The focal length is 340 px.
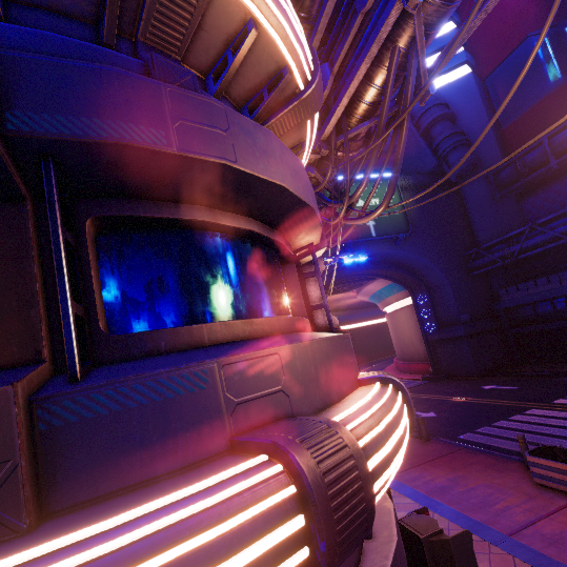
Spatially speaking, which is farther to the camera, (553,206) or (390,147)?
(553,206)

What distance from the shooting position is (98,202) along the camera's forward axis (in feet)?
9.43

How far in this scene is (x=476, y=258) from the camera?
102 ft

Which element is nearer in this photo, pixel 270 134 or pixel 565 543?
pixel 270 134

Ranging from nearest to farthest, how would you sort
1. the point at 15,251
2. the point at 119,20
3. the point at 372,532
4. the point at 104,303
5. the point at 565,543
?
the point at 15,251
the point at 104,303
the point at 119,20
the point at 372,532
the point at 565,543

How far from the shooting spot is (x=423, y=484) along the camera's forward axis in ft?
36.1

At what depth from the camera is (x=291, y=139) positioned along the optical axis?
18.4ft

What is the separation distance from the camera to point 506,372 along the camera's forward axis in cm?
2625

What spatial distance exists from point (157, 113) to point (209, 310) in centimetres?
176

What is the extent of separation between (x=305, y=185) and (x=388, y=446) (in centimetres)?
317

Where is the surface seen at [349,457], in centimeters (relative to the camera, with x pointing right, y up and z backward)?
(41, -109, -204)

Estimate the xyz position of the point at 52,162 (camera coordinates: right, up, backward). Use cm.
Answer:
(-164, 85, -245)

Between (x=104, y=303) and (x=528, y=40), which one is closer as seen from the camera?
(x=104, y=303)

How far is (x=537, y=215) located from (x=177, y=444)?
118 ft

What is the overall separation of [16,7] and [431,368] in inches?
1433

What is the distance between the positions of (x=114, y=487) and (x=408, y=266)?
32.8 m

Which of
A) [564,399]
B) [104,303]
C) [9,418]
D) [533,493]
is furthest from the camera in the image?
[564,399]

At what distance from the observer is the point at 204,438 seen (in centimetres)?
222

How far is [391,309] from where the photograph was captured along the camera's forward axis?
42.9 m

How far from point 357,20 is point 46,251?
792 cm

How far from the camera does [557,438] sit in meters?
12.7

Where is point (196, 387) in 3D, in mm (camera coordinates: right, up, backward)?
(-606, -728, -2297)

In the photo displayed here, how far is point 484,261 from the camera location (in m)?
29.2
